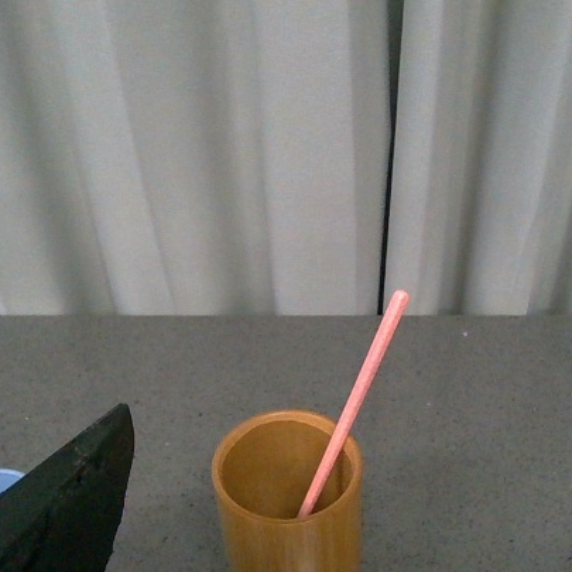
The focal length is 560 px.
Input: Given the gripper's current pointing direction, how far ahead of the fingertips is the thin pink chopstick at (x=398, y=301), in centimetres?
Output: 17.2cm
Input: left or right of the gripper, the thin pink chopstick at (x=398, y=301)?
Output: Right
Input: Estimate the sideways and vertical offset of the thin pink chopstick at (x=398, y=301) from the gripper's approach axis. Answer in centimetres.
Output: Right: 3.8cm / down: 7.7cm
